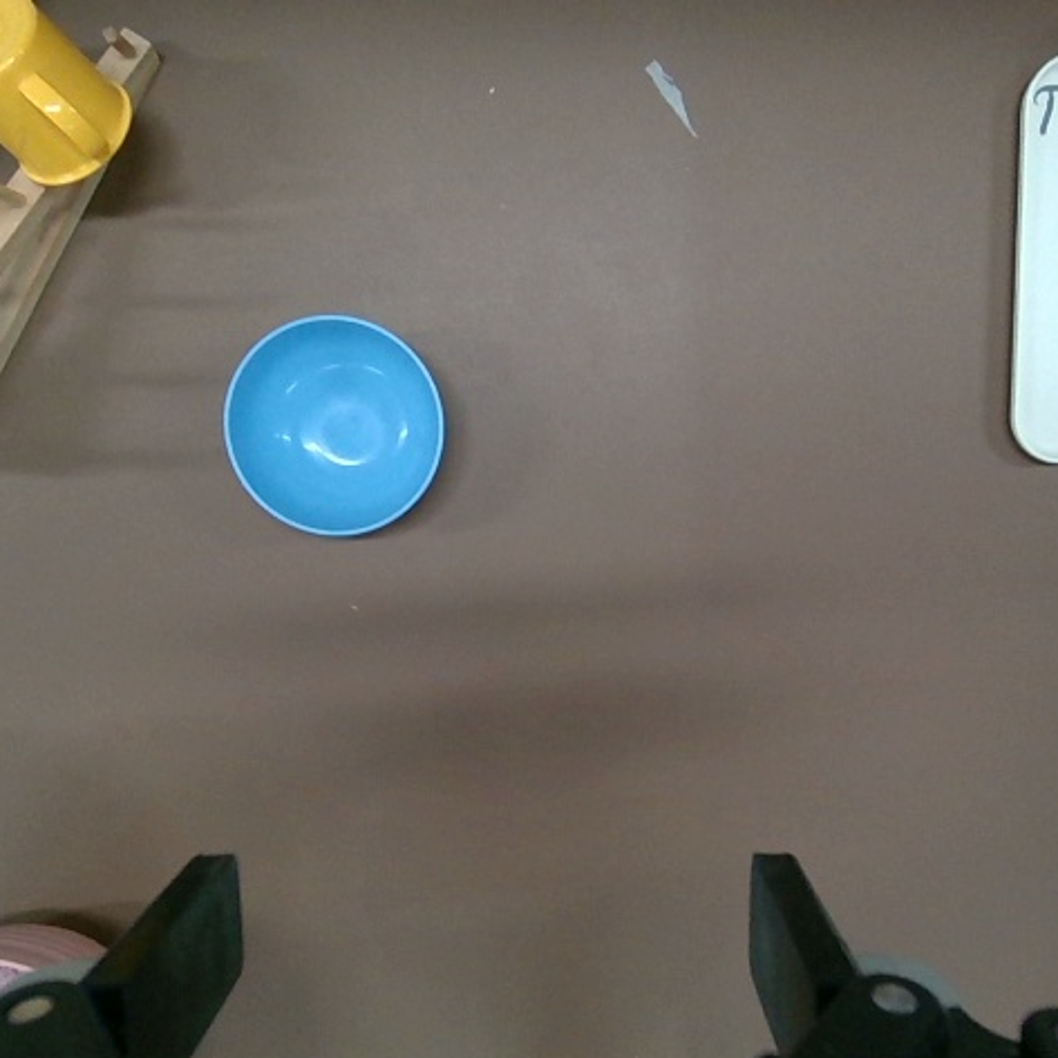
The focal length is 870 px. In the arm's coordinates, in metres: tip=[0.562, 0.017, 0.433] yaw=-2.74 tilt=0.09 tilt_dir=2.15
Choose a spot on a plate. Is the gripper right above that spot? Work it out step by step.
Plate: pixel (334, 423)
Going straight down, the gripper lands at: (527, 525)
Offset right in the picture ≈ -0.125 m
Offset up in the picture ≈ 0.072 m
Picture right, in the arm's axes = (cos(yaw), sin(yaw)) = (cos(-2.74), sin(-2.74)) = (-0.920, -0.391)
Picture up, in the arm's axes = (-sin(yaw), cos(yaw)) = (0.391, -0.920)
Move = offset right * picture right + offset up * picture up = -0.125 * (-0.920, -0.391) + 0.072 * (0.391, -0.920) = (0.143, -0.017) m
Goal = tip + move = (0.562, 0.017) + (0.143, -0.017) = (0.705, 0.000) m
Length of the move = sqrt(0.143^2 + (-0.017)^2) = 0.144 m
Lined up (within 0.02 m)? 0.144 >= 0.02, so no
